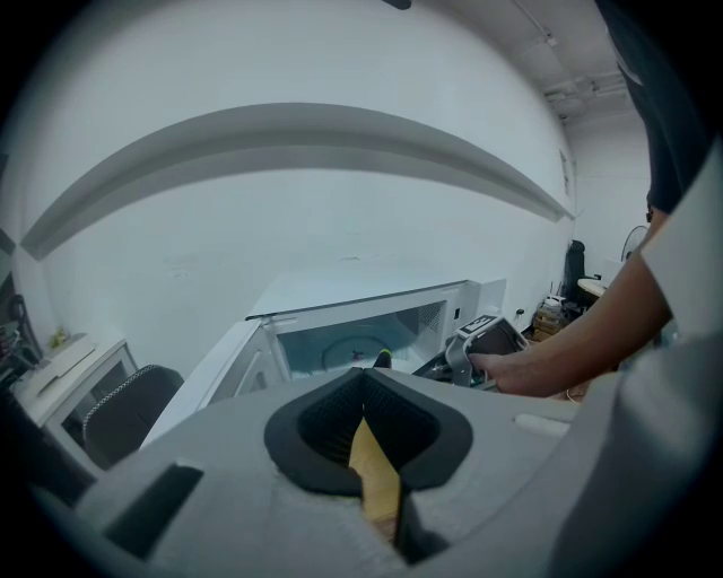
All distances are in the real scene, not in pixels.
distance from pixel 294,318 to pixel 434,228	771 millimetres
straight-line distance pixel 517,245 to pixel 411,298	1466 millimetres
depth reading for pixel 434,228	757 millimetres
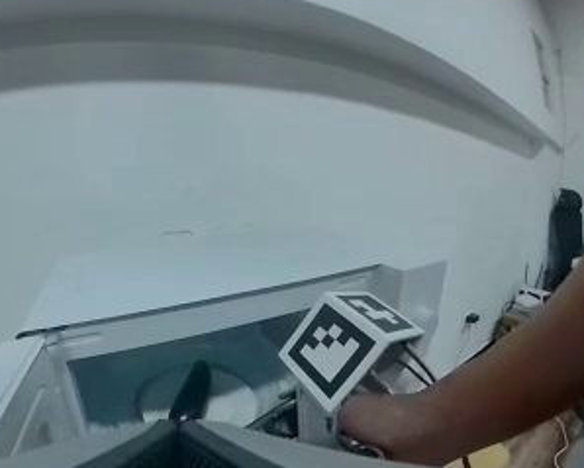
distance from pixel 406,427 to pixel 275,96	762 millimetres
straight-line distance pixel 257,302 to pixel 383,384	122 millimetres
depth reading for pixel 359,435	194 millimetres
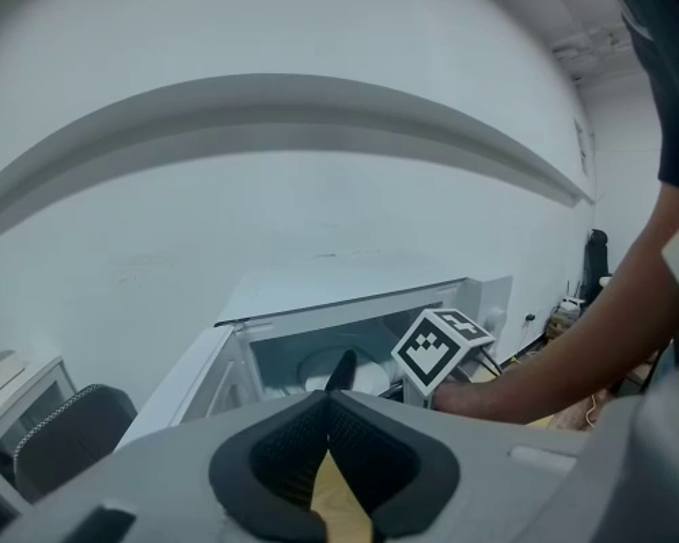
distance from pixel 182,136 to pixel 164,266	407 millimetres
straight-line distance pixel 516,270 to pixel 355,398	1542 millimetres
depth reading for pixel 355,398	89 millimetres
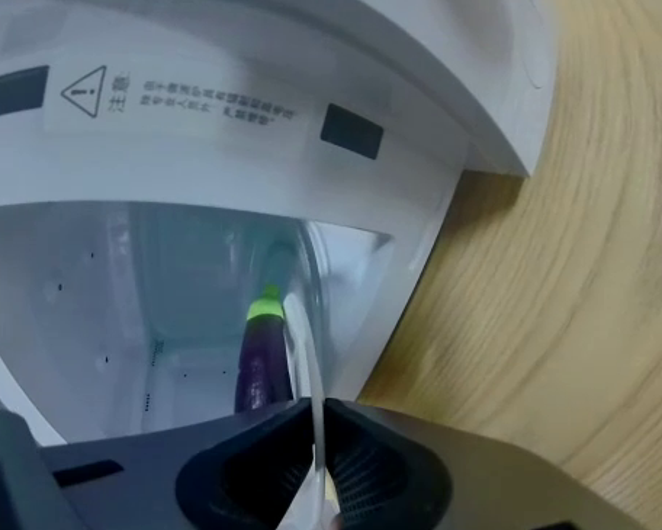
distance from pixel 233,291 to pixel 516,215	357 millimetres
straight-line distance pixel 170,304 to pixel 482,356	389 millimetres
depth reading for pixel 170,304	293 millimetres
